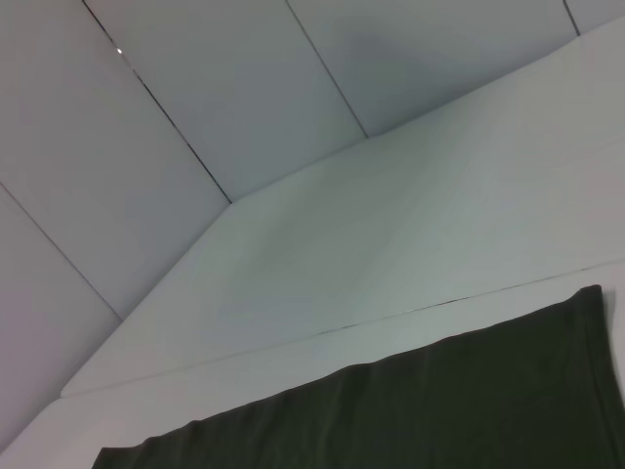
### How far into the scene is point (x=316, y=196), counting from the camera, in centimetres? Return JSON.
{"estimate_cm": 101.6}

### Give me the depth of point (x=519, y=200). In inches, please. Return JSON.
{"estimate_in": 23.6}

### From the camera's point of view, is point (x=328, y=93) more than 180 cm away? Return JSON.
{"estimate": false}

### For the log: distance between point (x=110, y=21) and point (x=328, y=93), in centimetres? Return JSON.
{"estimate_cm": 46.4}

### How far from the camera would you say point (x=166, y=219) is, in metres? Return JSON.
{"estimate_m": 1.214}

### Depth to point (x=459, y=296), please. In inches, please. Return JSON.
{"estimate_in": 20.4}

